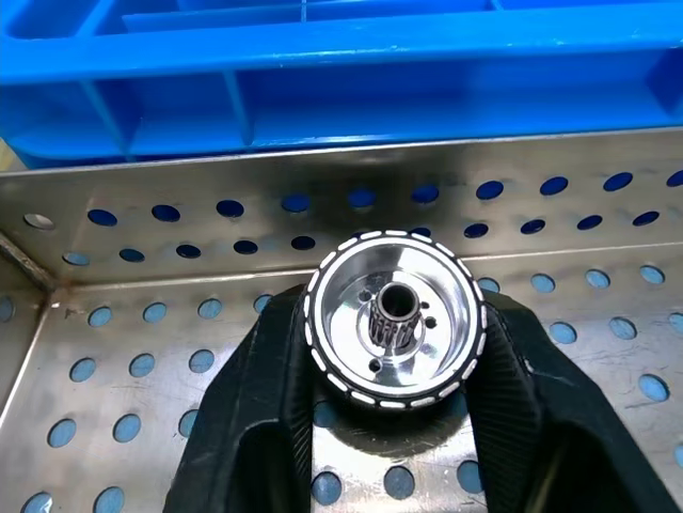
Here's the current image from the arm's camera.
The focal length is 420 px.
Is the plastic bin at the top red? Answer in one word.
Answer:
No
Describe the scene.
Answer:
Two black gripper fingers hold a shiny round metal part with a splined hollow shaft in its centre and a dashed black-and-white rim. Below it is a metal tray perforated with round holes. A blue plastic container with dividers sits beyond the tray's far wall.
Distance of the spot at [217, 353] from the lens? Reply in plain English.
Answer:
Looks like 0.104 m.
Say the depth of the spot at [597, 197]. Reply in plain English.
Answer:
Approximately 0.102 m.
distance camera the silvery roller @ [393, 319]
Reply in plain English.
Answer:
I'd estimate 0.077 m.
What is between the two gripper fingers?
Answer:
A round metal part
